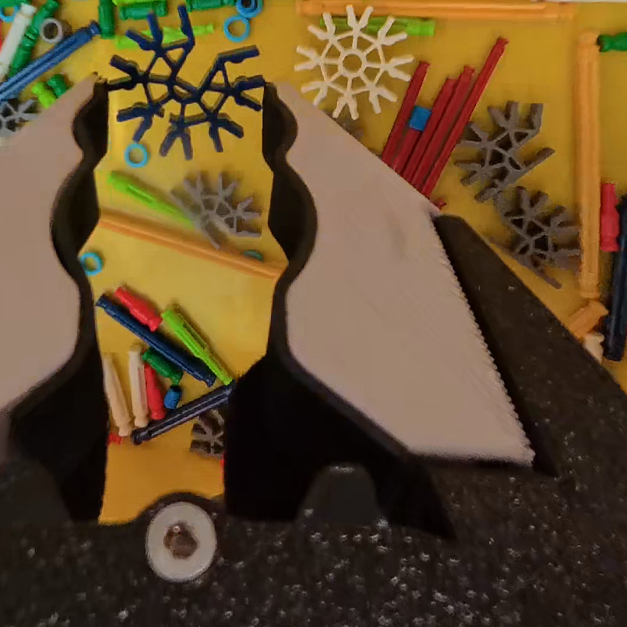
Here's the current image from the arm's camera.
Query: Depth estimate for the spot at pixel (488, 318), please. Use meters. Number only.
Result: 0.086
Query: How far into the scene is the spot at pixel (93, 253), counting from the camera in meters? Number only.
Result: 0.234
Query: In this image, is the spot at pixel (71, 120) over 0.08 metres away from the camera?
Result: yes
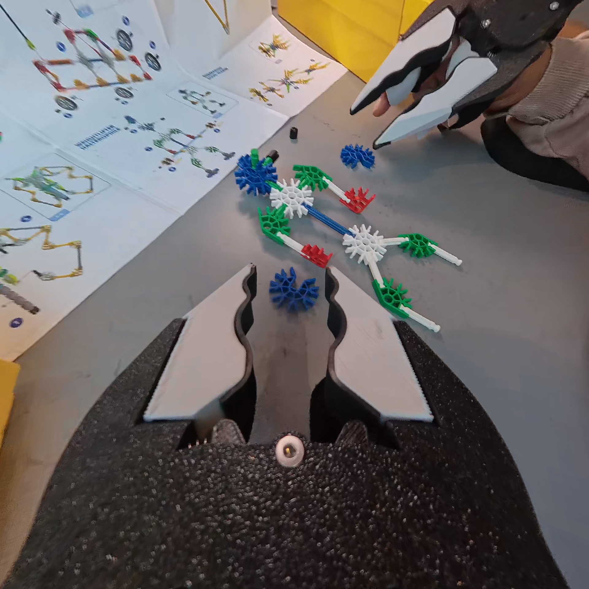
Query: Depth estimate for the spot at pixel (532, 142), please. Use meters. Number only.
Result: 0.293
Query: How far into the scene is the spot at pixel (32, 329), counting from the camera in meters? Number only.
Result: 0.157
Query: In this image, is the spot at pixel (325, 32) over 0.19 metres away from the camera?
Result: yes
